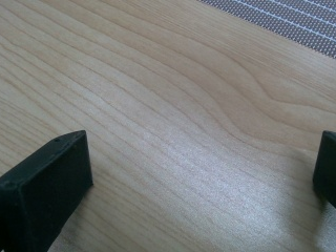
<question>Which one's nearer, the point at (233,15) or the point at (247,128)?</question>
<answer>the point at (247,128)</answer>
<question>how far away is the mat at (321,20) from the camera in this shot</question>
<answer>around 5.3 in</answer>
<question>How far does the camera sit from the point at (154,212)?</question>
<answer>around 3.6 in</answer>
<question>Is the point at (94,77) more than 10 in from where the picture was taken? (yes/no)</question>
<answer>no</answer>
